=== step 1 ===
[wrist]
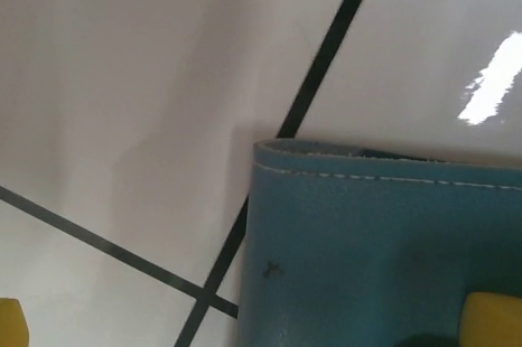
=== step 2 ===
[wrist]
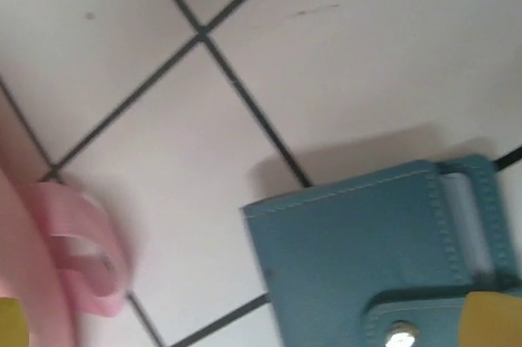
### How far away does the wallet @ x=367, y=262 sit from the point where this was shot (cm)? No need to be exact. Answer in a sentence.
It's 14 cm away.

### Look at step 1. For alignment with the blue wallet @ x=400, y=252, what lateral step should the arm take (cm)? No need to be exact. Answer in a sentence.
It comes to 3 cm right.

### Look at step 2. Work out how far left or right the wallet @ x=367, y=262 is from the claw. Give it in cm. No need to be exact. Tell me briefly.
4 cm right to line up with the wallet @ x=367, y=262.

